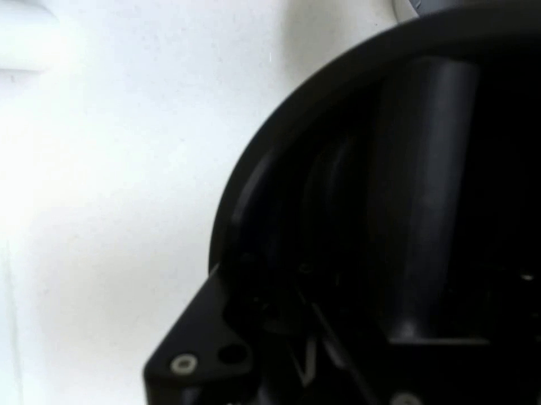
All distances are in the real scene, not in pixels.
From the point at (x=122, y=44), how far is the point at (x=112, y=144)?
My estimate is 0.107m.
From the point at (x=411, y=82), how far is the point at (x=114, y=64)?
My estimate is 0.415m.
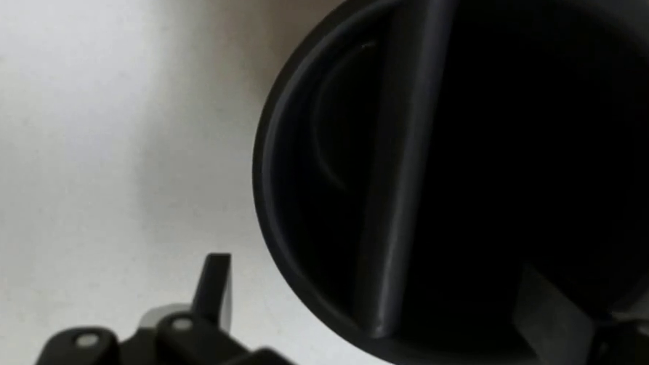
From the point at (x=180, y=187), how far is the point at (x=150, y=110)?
My estimate is 0.057m.
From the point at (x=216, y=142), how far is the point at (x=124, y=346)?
My estimate is 0.263m.
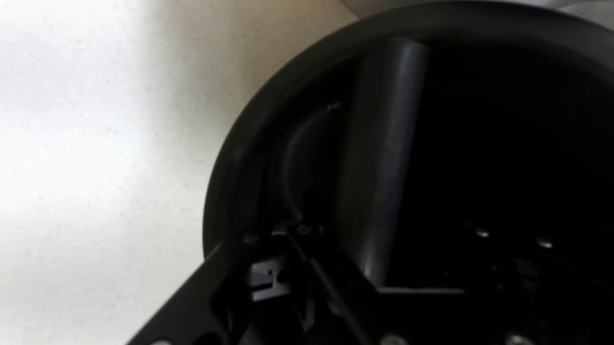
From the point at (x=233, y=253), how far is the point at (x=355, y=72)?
My estimate is 0.072m.
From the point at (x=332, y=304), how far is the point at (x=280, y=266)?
My estimate is 0.033m.
